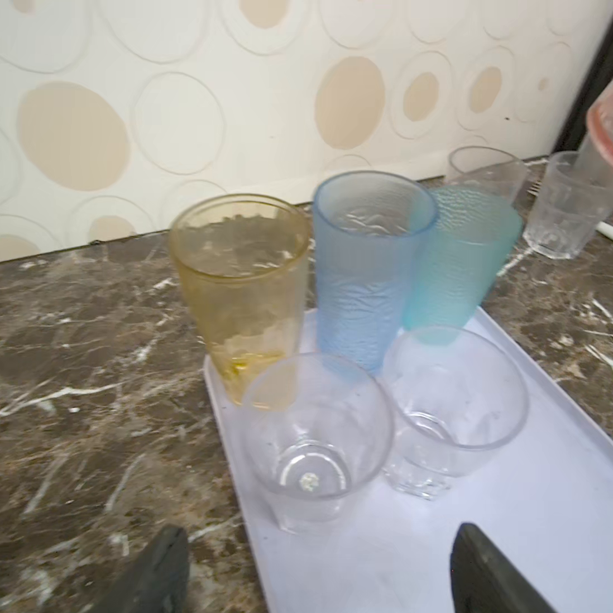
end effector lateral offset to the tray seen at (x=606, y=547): 19.2 centimeters right
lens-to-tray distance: 24.6 centimeters
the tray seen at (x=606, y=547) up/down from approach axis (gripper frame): 14.0 centimeters down
